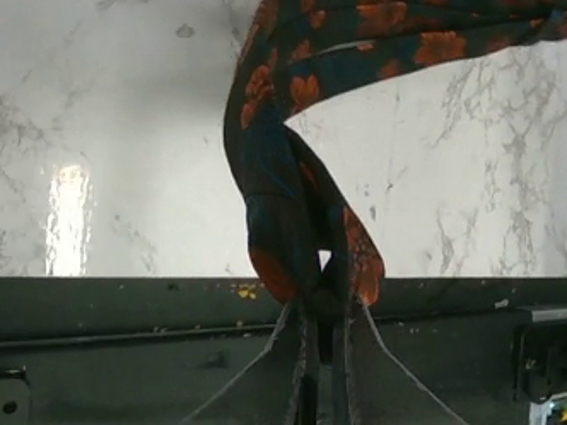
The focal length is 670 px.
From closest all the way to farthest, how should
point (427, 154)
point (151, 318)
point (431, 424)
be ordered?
1. point (431, 424)
2. point (151, 318)
3. point (427, 154)

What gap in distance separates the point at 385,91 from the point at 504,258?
19.9cm

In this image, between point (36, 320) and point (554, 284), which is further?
point (554, 284)

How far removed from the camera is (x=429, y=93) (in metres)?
0.498

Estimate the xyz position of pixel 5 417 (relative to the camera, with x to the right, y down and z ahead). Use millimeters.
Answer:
(-134, 100, 333)

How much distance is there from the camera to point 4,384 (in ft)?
1.095

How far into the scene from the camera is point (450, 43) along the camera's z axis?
476 millimetres

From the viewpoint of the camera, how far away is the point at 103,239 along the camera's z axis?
36.6cm

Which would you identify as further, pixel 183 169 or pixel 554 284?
pixel 554 284

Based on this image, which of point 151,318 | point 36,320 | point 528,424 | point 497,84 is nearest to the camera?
point 36,320

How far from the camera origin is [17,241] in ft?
1.121

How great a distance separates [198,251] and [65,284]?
3.04 inches

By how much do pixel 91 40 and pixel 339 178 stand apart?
0.182 meters

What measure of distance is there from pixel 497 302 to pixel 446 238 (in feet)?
0.319

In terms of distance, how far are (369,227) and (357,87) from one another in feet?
0.323

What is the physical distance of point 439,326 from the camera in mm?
523

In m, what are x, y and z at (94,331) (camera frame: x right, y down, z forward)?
(-0.102, 0.065, 0.370)

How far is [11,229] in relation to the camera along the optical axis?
1.115ft

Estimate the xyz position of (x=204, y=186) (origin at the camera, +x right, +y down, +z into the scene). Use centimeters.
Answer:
(-4.6, -1.5, 39.8)

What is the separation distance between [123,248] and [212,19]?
140 mm

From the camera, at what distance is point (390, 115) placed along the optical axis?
478mm

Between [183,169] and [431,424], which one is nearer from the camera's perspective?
[431,424]

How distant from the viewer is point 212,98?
15.59 inches
